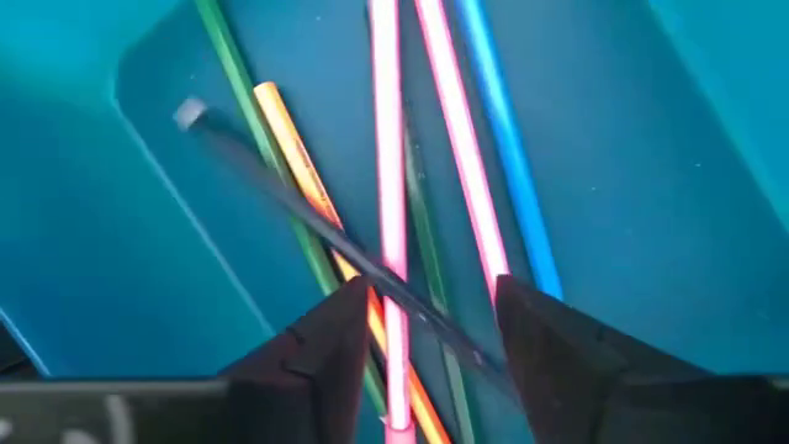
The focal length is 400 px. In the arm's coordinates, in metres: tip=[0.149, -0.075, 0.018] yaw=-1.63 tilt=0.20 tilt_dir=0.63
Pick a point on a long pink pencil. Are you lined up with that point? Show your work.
Long pink pencil: at (437, 35)
Where the gripper would land: (438, 265)
Gap right in the picture ≈ -0.001 m
Gap up in the picture ≈ 0.075 m
Picture right, in the arm's axes = (cos(yaw), sin(yaw)) = (cos(-1.63), sin(-1.63)) = (-0.059, -0.998)
Picture up, in the arm's axes = (-sin(yaw), cos(yaw)) = (0.998, -0.059)
Move = gap right × picture right + gap up × picture up = -0.001 × (-0.059, -0.998) + 0.075 × (0.998, -0.059) = (0.075, -0.003) m
Goal = tip + move = (0.149, -0.075) + (0.075, -0.003) = (0.224, -0.078) m
Length of the move = √(0.075² + (-0.003)²) = 0.075 m
Lined up (within 0.02 m)? 0.075 ≥ 0.02, so no
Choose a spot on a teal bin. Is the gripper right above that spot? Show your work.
Teal bin: at (157, 278)
Where the gripper would land: (438, 265)
Gap right in the picture ≈ -0.097 m
Gap up in the picture ≈ -0.004 m
Picture right, in the arm's axes = (cos(yaw), sin(yaw)) = (cos(-1.63), sin(-1.63)) = (-0.059, -0.998)
Picture up, in the arm's axes = (-sin(yaw), cos(yaw)) = (0.998, -0.059)
Move = gap right × picture right + gap up × picture up = -0.097 × (-0.059, -0.998) + (-0.004) × (0.998, -0.059) = (0.002, 0.097) m
Goal = tip + move = (0.149, -0.075) + (0.002, 0.097) = (0.151, 0.022) m
Length of the move = √(0.002² + 0.097²) = 0.097 m
Lined up (within 0.02 m)? 0.097 ≥ 0.02, so no
